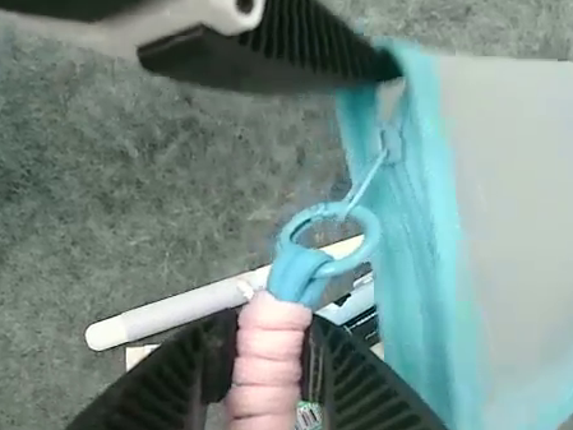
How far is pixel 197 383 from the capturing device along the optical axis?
10.6cm

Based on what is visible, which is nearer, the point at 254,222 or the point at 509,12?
the point at 254,222

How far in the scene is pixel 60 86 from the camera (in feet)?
0.776

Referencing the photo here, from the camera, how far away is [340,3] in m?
0.265

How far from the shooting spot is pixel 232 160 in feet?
0.818

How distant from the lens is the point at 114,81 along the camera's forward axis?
241 mm

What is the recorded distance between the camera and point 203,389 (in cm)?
10.9

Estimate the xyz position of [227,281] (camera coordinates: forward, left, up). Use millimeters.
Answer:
(234, 24, -27)

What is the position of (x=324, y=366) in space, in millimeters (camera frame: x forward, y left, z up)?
(110, -7, -29)

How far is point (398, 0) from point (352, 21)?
2.5 centimetres

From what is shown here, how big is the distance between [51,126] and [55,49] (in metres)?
0.031

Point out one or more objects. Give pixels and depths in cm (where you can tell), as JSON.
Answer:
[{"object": "pale blue pouch", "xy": [548, 216]}, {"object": "white pen", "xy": [171, 314], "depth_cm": 22.6}, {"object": "pink-wrapped blue strap", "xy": [264, 380], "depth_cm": 11.9}, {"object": "green tag", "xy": [301, 419]}]

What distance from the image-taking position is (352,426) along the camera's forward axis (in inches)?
3.66

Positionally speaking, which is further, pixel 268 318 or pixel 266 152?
pixel 266 152

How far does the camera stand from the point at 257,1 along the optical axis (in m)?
0.102

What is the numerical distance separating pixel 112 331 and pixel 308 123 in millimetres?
120

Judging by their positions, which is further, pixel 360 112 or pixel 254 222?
pixel 254 222

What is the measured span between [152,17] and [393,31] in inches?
7.66
